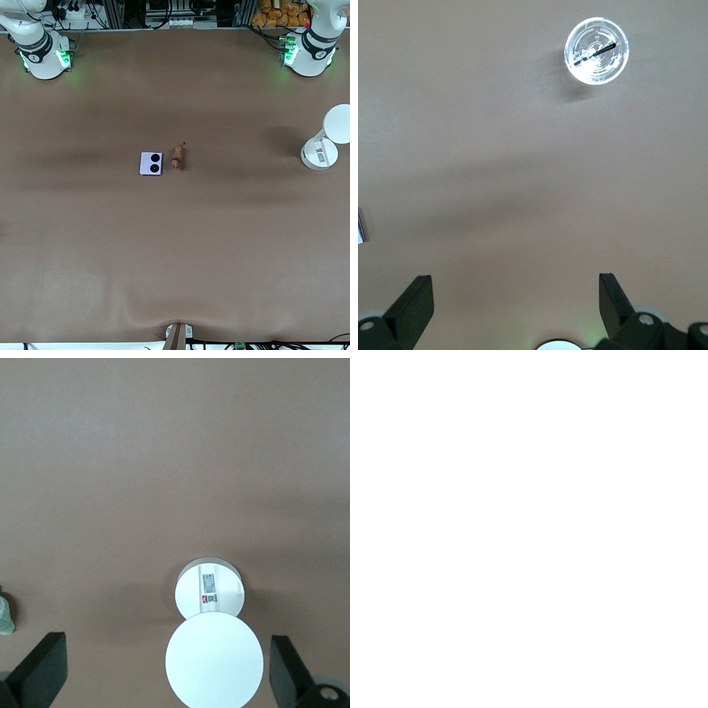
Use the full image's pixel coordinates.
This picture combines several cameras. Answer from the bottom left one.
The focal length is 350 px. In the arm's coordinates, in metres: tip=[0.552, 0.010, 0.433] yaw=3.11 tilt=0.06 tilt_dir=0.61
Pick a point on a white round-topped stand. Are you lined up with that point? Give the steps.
White round-topped stand: at (213, 664)
Where the gripper would land: (196, 529)
Error right in the picture ≈ 0.026 m
Error up in the picture ≈ -0.135 m
Picture right, in the arm's axes = (cos(yaw), sin(yaw)) = (cos(3.11), sin(3.11)) = (-1.000, 0.032)
Picture up, in the arm's axes = (-sin(yaw), cos(yaw)) = (-0.032, -1.000)
Move = error right * picture right + error up * picture up = 0.026 * (-1.000, 0.032) + (-0.135) * (-0.032, -1.000) = (-0.022, 0.136) m
New position = tip + move = (0.552, 0.010) + (-0.022, 0.136) = (0.530, 0.146) m
Distance to move = sqrt((-0.022)^2 + 0.136^2) = 0.138 m
Lined up (within 0.02 m)? 0.138 >= 0.02, so no
